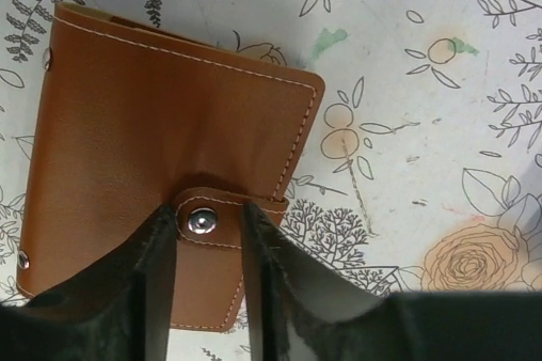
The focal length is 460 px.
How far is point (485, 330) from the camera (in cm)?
3.2
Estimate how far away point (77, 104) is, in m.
0.130
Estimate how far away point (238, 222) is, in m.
0.147
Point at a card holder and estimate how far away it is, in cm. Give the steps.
Location: (177, 120)
Opposite edges: (33, 146), (286, 201)
Span in pixels = √((286 − 33)² + (201 − 146)²) = 259 px
Actual span ≈ 8.1 cm
Depth = focal length × actual span ÷ span in pixels = 460 × 8.1 ÷ 259 = 14.4 cm
